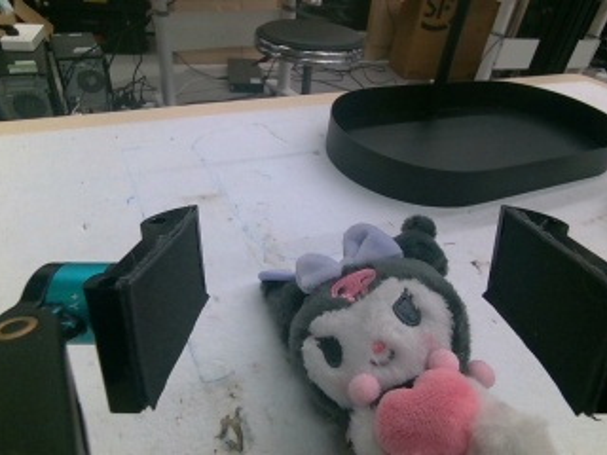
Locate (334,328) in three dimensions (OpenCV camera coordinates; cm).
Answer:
(1.1, 3.6, 14.4)

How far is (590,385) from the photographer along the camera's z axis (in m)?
0.07

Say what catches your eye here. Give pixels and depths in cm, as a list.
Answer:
- plush toy [384, 342]: 13.7 cm
- tray [469, 186]: 28.4 cm

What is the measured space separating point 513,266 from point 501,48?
2363 millimetres

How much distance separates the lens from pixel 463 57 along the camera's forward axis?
2.26 metres

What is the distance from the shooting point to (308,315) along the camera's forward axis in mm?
155

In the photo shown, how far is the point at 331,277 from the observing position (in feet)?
0.54

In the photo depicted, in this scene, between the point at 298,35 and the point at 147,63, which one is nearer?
the point at 298,35

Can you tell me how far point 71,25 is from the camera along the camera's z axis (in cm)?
219.7

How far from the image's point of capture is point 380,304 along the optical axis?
142mm

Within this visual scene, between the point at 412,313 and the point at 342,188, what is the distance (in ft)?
0.56

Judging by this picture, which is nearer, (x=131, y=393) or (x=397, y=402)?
(x=131, y=393)

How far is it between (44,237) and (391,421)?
0.21 m

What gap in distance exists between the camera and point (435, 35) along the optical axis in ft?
7.81

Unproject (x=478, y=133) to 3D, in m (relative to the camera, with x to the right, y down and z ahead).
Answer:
(0.174, -0.093, 0.404)

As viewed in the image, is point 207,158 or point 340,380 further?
point 207,158

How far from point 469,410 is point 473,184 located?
0.20 meters

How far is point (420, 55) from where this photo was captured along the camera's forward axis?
2449 millimetres
